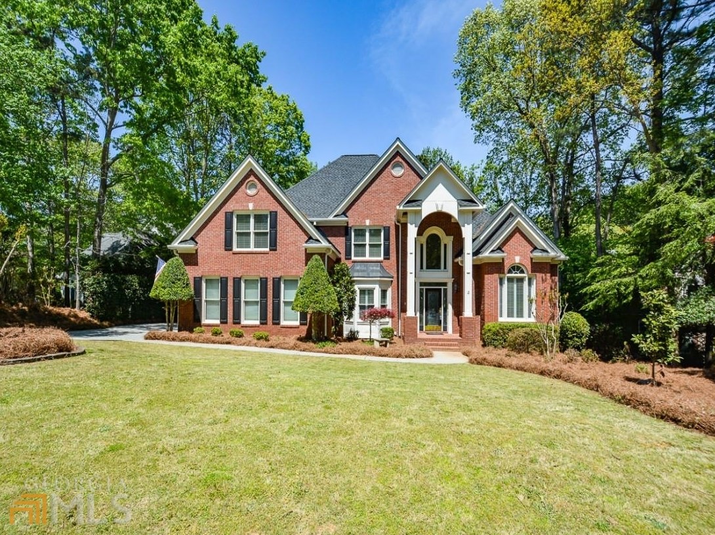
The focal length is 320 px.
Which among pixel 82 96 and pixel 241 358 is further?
pixel 82 96

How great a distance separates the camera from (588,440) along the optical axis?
555cm

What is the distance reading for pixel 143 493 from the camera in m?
3.72

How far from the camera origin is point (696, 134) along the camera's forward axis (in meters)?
12.3

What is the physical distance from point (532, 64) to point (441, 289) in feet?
46.1

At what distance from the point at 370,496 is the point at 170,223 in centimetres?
2587

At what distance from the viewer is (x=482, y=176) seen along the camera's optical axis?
32.6 meters

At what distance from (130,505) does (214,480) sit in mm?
861

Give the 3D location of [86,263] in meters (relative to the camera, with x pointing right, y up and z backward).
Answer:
(-18.88, 0.27, -21.94)

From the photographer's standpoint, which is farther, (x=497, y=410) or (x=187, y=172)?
(x=187, y=172)

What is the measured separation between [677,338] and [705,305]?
3.14m

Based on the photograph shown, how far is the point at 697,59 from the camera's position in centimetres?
1312

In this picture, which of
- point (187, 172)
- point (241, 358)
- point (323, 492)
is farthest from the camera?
point (187, 172)

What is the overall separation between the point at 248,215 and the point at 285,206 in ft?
6.58

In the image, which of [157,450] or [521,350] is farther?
[521,350]

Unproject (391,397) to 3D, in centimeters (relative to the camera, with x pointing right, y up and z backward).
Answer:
(81, -305, -739)

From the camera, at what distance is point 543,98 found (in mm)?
19562

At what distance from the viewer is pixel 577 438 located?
5586mm

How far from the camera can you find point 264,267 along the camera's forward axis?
53.2ft

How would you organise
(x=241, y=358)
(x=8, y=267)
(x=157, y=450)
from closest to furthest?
(x=157, y=450)
(x=241, y=358)
(x=8, y=267)

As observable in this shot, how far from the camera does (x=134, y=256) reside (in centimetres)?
2427

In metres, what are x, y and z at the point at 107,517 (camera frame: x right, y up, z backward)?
(-2.69, -2.68, -3.38)

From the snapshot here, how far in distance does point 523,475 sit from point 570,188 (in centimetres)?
2493
